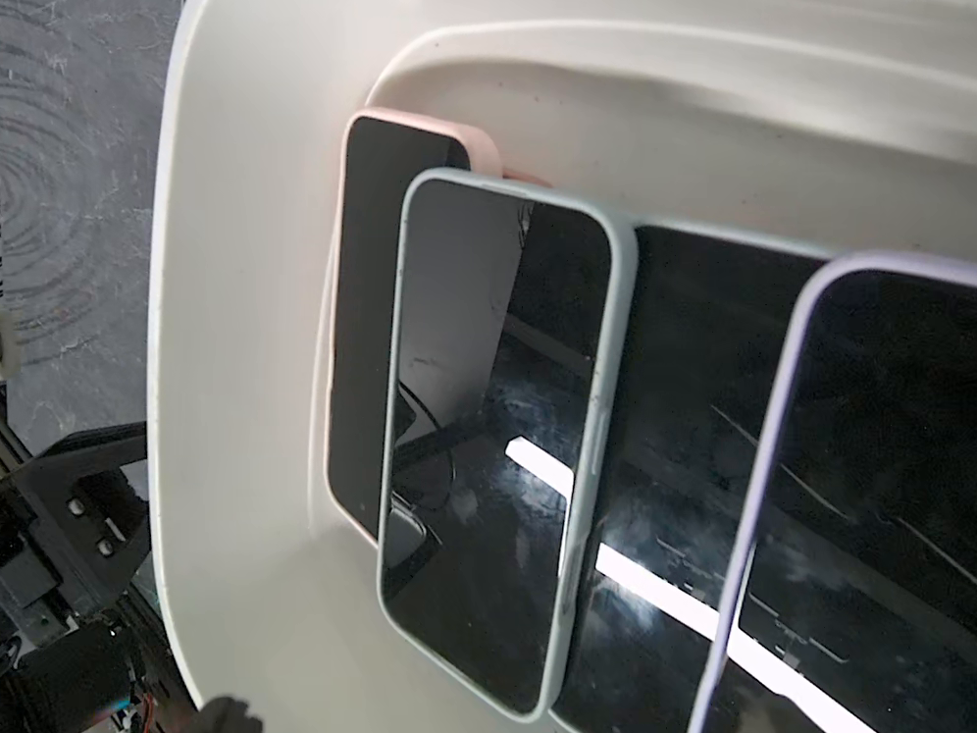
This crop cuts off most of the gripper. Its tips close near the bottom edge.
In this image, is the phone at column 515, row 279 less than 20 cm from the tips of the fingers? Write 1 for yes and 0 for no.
1
